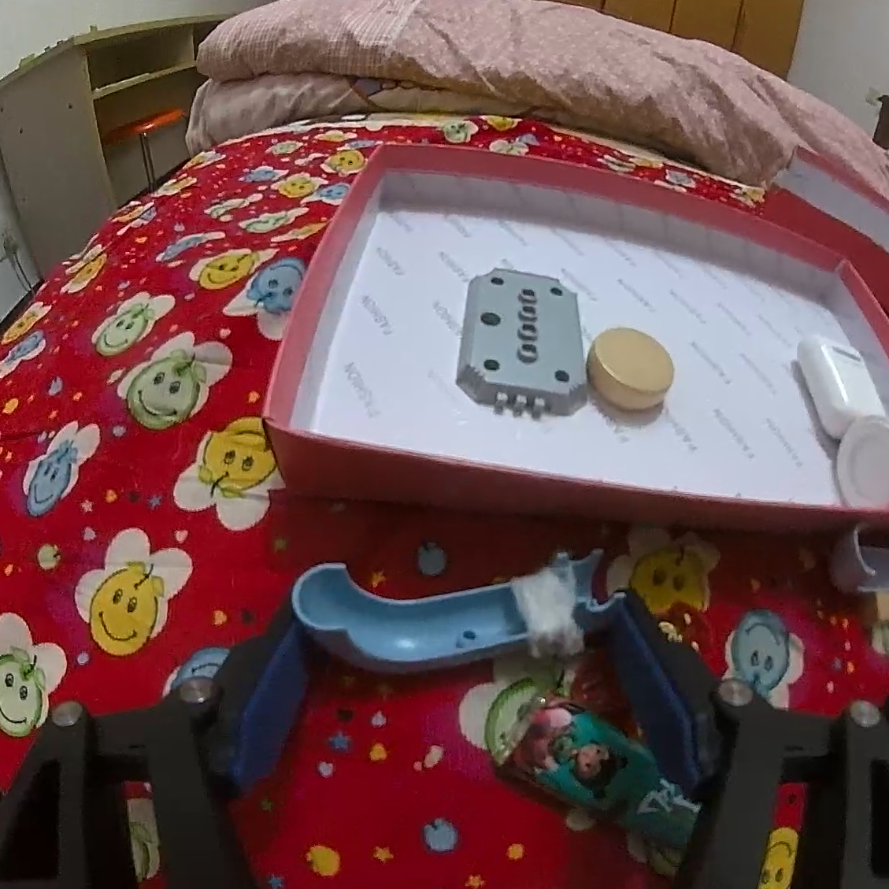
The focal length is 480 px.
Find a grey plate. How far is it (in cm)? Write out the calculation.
Pixel: (522, 341)
Edges: (462, 334), (584, 348)
Apparent size = √((584 − 462)² + (348 − 334)²) = 123 px
Real size ≈ 4.2 cm
Depth = focal length × real size / apparent size = 480 × 4.2 / 123 = 16.4 cm
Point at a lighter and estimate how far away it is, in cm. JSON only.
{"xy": [592, 774], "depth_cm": 9.4}
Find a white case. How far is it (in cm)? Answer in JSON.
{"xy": [839, 383], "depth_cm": 15.6}
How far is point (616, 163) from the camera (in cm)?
37.5
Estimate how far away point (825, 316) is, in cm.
22.0
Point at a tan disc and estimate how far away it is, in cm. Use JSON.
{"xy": [631, 368], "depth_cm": 15.1}
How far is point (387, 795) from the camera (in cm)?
9.6
